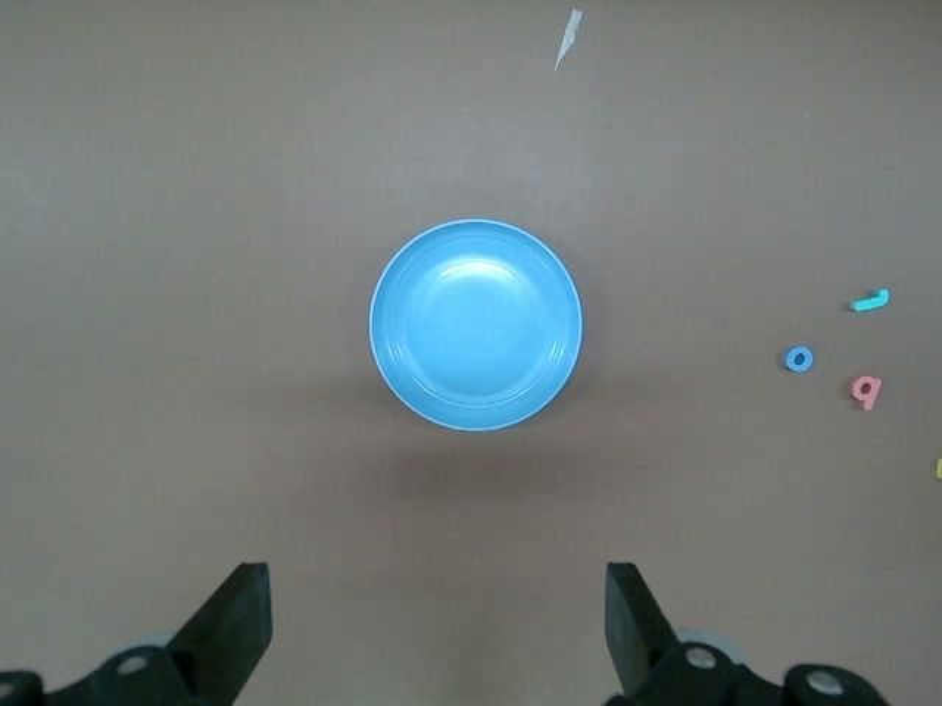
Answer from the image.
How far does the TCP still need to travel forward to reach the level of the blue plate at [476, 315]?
38.9 cm or so.
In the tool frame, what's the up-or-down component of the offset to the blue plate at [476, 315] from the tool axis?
I'd say 7.0 cm up.
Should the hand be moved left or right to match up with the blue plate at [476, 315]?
My answer: right.
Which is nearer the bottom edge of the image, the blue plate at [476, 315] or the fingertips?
The fingertips are closer to the bottom edge than the blue plate at [476, 315].
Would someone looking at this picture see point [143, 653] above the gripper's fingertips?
No.
